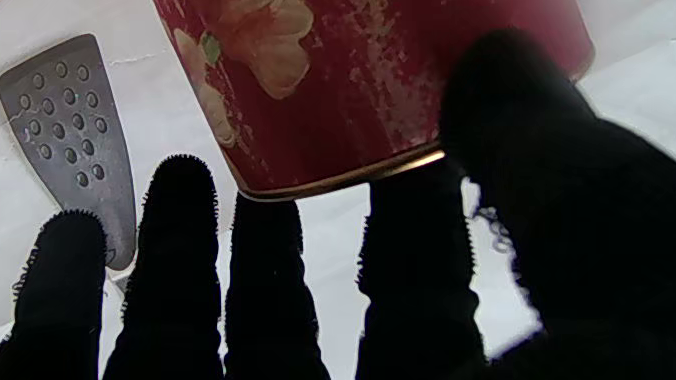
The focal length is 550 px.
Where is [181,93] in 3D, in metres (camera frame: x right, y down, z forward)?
(-0.108, -0.067, 0.362)

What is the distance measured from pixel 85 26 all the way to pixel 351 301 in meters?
0.26

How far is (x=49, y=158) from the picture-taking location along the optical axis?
13.59 inches

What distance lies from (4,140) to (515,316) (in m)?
0.36

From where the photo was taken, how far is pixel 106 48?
1.138 feet

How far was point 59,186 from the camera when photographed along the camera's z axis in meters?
0.35

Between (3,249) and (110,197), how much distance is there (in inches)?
3.48

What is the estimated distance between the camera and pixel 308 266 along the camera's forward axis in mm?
374

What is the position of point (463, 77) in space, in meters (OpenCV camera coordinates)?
(0.020, -0.019, 0.096)

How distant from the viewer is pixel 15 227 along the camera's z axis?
0.35 meters

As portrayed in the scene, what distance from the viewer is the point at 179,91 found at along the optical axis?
0.36 meters

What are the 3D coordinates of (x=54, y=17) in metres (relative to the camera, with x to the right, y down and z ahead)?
(-0.195, -0.118, 0.339)

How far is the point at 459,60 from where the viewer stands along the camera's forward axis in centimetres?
9.7

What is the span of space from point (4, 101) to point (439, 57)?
0.34 m

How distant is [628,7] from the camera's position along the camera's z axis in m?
0.39

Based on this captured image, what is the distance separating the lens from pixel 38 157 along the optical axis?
0.34m
